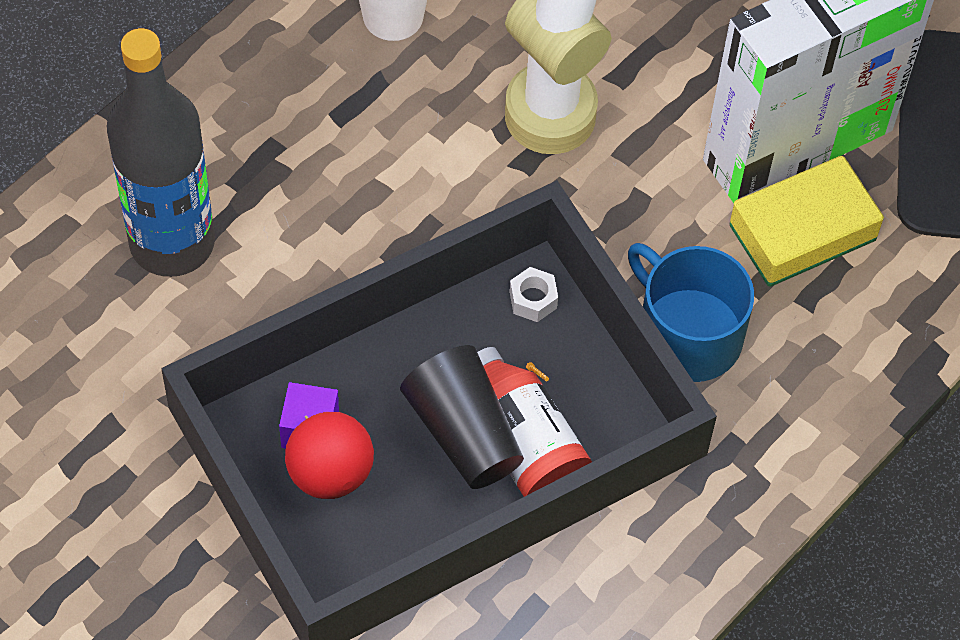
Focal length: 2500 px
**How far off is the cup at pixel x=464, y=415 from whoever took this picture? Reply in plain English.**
It's 2.02 m away.

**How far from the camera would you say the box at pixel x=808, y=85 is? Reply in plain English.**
I'd estimate 2.12 m.

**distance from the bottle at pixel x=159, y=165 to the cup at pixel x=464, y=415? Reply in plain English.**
~0.32 m

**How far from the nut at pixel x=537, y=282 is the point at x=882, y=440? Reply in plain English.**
roughly 0.33 m

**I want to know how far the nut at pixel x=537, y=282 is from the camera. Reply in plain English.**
Close to 2.19 m.

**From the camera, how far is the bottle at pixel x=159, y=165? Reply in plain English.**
It's about 2.03 m away.

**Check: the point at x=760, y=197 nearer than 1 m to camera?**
no

